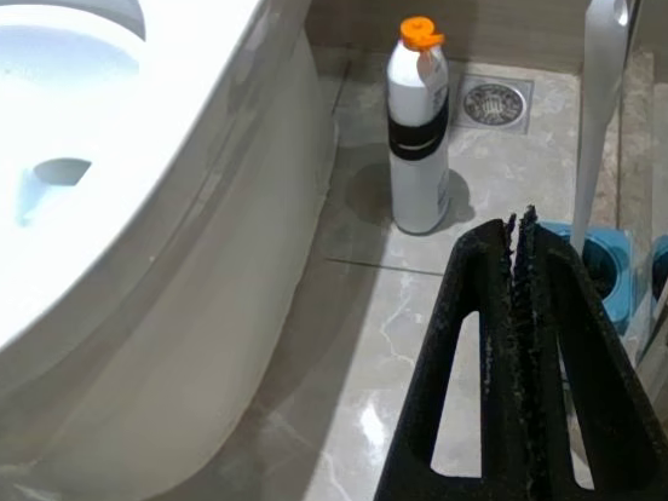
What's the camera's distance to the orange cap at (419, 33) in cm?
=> 72.6cm
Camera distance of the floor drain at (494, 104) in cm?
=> 102.8cm
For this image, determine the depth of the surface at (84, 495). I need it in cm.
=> 73.7cm
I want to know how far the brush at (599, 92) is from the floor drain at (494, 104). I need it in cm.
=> 53.6cm
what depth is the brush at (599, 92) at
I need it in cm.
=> 50.1cm
